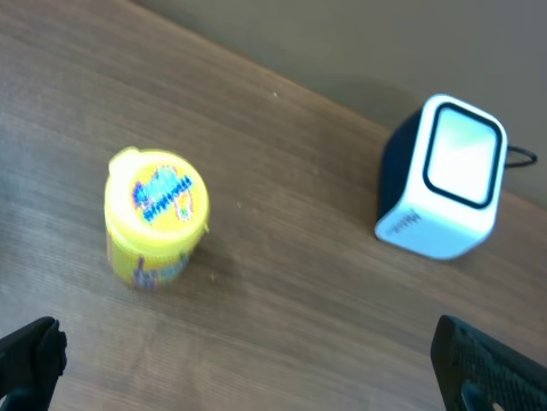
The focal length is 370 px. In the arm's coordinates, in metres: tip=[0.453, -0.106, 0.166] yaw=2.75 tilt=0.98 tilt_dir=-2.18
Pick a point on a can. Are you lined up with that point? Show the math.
Can: pixel (155, 192)
Where the gripper would land, going straight down: (165, 376)
Error right in the image ≈ -0.026 m
Error up in the image ≈ 0.078 m
Image right, in the arm's axes = (cos(yaw), sin(yaw)) = (cos(2.75), sin(2.75)) = (-0.924, 0.382)
Image up, in the arm's axes = (-sin(yaw), cos(yaw)) = (-0.382, -0.924)
Move = error right × image right + error up × image up = -0.026 × (-0.924, 0.382) + 0.078 × (-0.382, -0.924) = (-0.006, -0.082) m
New position = tip + move = (0.453, -0.106) + (-0.006, -0.082) = (0.447, -0.188) m
Length of the move = √((-0.006)² + (-0.082)²) = 0.082 m
Lined up (within 0.02 m)? 0.082 ≥ 0.02, so no
